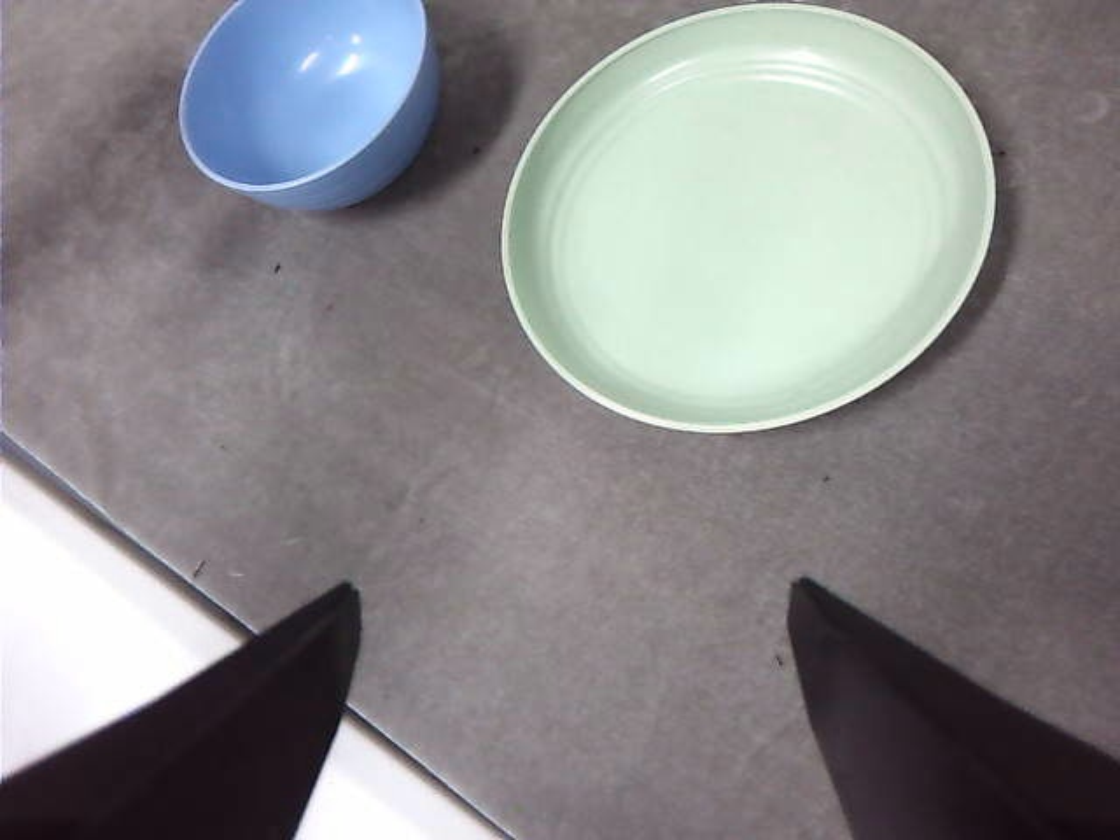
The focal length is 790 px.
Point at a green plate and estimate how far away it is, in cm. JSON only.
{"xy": [753, 205], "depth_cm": 35.6}
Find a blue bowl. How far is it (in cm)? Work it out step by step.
Pixel: (308, 97)
Edge pixels: (181, 105), (434, 105)
Apparent span = 434 - 181 = 253 px
Actual span: about 13.2 cm
Depth = focal length * actual span / apparent span = 790 * 13.2 / 253 = 41.2 cm
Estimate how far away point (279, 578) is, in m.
0.363
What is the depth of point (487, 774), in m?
0.311
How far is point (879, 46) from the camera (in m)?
0.341
